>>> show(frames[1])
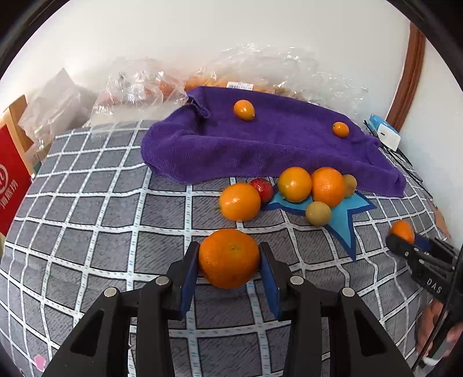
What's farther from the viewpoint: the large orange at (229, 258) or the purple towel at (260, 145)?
The purple towel.
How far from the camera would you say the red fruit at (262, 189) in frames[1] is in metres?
0.152m.
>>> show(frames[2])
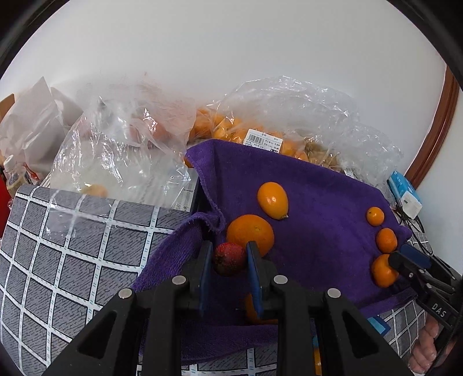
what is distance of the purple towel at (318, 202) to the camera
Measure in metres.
0.227m.
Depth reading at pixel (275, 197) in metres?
0.176m.
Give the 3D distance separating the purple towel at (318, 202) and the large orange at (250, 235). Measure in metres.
0.145m.
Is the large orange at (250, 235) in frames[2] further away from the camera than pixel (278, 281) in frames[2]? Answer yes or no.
Yes.
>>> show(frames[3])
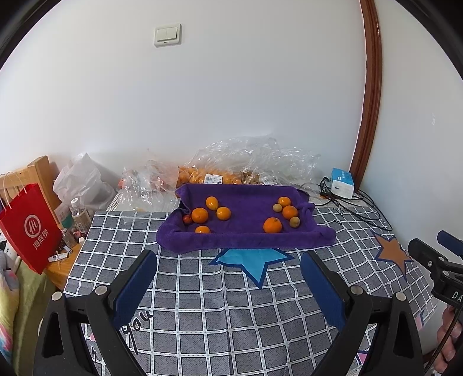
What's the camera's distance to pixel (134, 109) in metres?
0.535m.
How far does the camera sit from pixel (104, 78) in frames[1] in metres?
0.329m.
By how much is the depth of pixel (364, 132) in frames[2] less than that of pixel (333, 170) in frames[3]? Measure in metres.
0.380m.
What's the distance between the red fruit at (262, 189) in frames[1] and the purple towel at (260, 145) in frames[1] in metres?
0.042m.
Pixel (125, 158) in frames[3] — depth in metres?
0.615m.
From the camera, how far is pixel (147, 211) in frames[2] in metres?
0.157m.
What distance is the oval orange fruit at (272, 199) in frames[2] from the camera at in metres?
0.176m.
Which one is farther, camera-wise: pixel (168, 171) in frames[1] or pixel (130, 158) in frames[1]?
Pixel (130, 158) in frames[1].
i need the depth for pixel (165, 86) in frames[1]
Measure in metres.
0.255m.
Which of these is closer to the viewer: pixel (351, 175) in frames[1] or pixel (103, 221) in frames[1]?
Pixel (103, 221) in frames[1].
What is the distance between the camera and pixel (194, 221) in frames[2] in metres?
0.121m.
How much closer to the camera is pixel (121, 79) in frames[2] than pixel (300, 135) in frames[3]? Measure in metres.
0.377m.
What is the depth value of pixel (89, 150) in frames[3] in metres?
0.573m.
